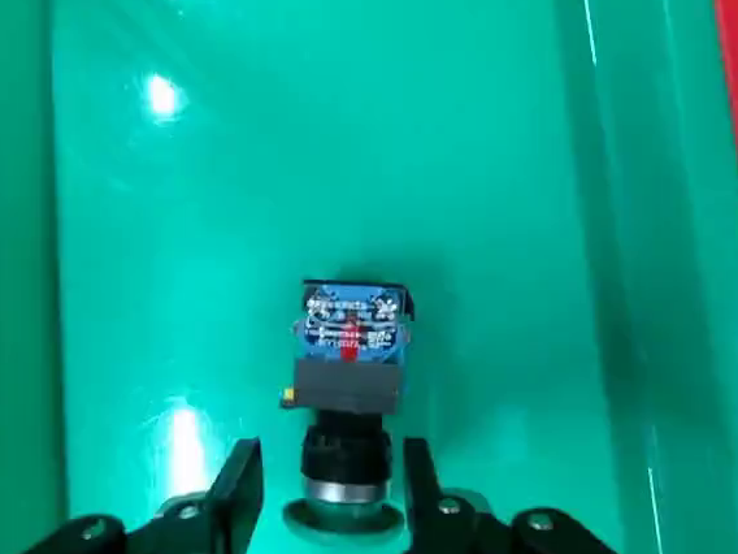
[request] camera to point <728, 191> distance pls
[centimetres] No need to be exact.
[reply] Approximately 14 centimetres
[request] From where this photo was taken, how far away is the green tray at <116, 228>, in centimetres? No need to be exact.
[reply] Approximately 20 centimetres
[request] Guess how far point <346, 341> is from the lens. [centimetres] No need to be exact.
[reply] Approximately 15 centimetres
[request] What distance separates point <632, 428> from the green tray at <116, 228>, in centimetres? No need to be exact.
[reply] Approximately 20 centimetres
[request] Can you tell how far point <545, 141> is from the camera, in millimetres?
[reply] Approximately 178 millimetres
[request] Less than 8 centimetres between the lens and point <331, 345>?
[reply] No
